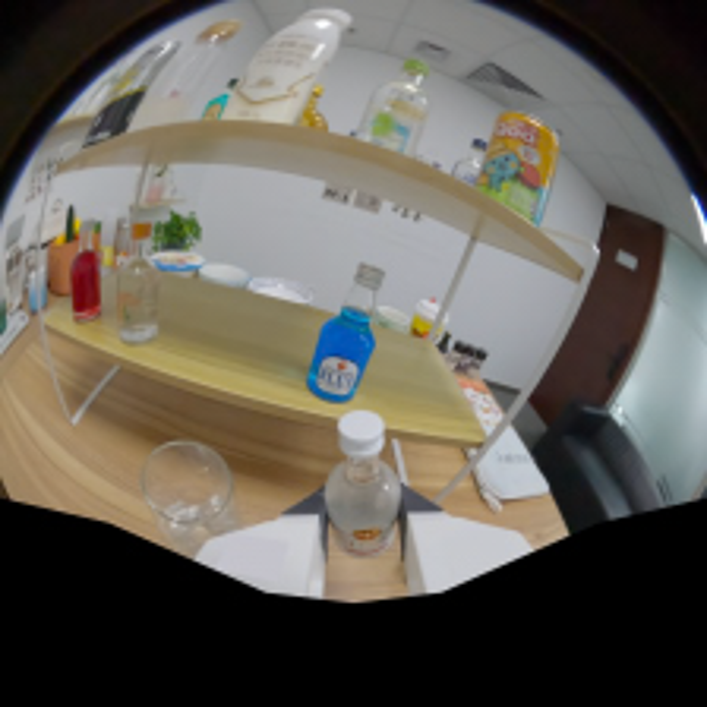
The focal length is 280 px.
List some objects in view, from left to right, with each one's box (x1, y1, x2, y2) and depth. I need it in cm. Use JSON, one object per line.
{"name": "wooden shelf", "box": [44, 275, 486, 448], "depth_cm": 22.5}
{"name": "wooden shelf", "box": [60, 120, 584, 281], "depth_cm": 12.6}
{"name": "clear glass bottle", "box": [117, 224, 161, 344], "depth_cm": 15.0}
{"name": "clear drinking glass", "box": [142, 442, 240, 559], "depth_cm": 17.4}
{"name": "green potted plant", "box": [152, 211, 202, 252], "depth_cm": 108.2}
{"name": "white bowl", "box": [199, 262, 249, 287], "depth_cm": 57.5}
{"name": "white bowl", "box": [246, 278, 312, 306], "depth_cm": 65.2}
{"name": "blue liquid bottle", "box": [306, 265, 385, 404], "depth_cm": 18.1}
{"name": "clear glass bottle", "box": [325, 410, 401, 559], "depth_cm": 10.4}
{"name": "clear glass bottle", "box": [451, 139, 486, 186], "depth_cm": 20.6}

